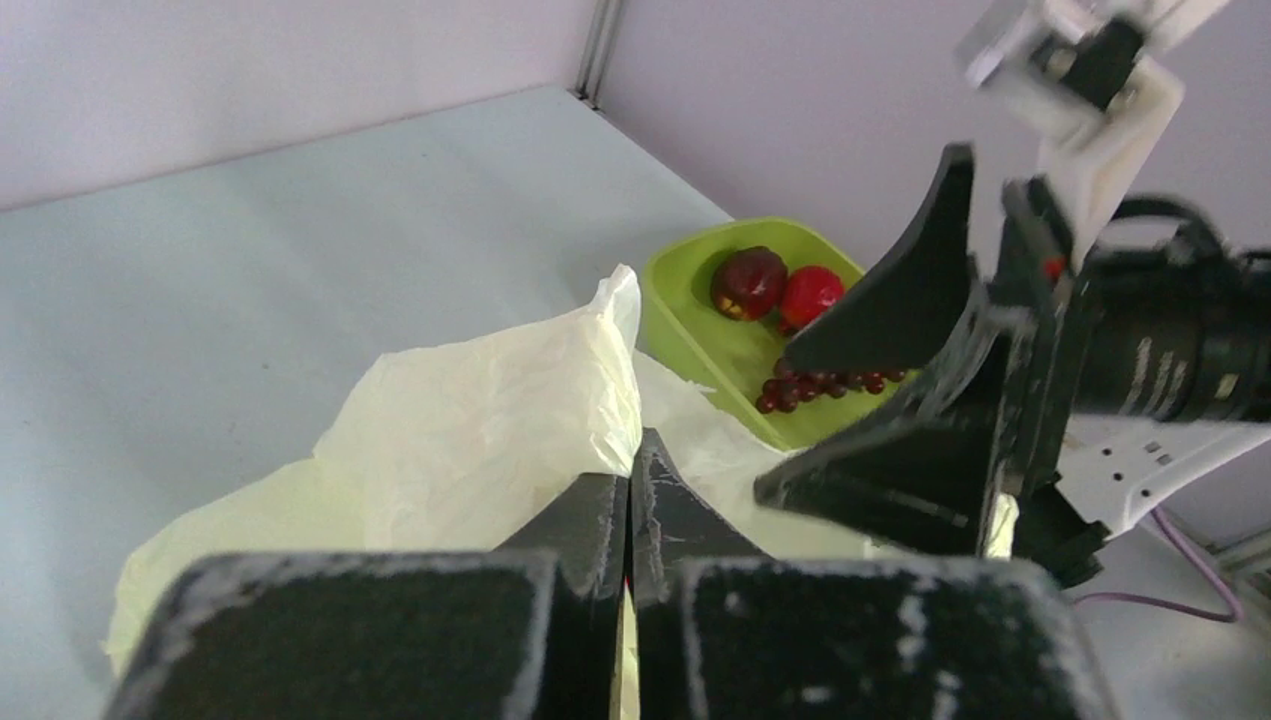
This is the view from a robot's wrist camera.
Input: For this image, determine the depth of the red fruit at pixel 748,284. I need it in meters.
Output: Roughly 0.687 meters
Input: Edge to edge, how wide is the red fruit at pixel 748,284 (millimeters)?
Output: Roughly 87 millimeters
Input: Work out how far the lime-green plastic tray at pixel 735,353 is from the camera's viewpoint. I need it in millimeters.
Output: Roughly 691 millimeters
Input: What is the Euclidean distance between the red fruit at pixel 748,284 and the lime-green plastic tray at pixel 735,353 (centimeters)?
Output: Roughly 7.5 centimeters
